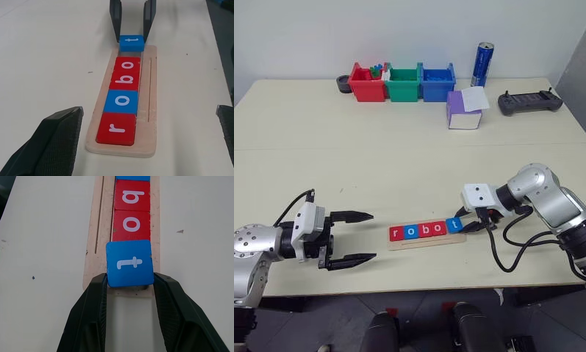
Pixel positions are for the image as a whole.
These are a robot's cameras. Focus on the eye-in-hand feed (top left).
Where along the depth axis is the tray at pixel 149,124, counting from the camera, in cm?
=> The tray at pixel 149,124 sits about 18.5cm away.
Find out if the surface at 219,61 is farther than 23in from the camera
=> nope
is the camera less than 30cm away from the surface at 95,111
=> yep
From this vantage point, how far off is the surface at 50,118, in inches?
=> The depth is 3.2in.
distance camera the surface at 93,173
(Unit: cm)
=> Roughly 15.8cm.
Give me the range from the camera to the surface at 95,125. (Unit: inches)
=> The depth is 7.4in.
